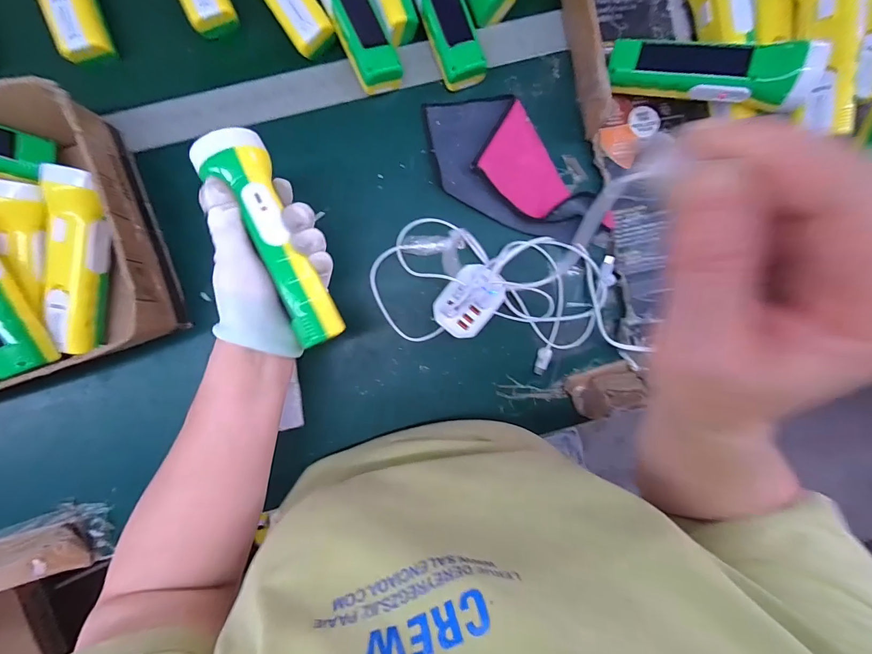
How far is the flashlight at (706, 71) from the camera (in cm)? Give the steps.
Opposite edges: (608, 73), (823, 75)
Physical size: about 20.0 cm
Size in pixels = sqrt((823 - 608)^2 + (75 - 73)^2) = 215 px
Focal length: about 380 px
Distance = focal length * physical size / size in pixels = 380 * 20.0 / 215 = 35.3 cm
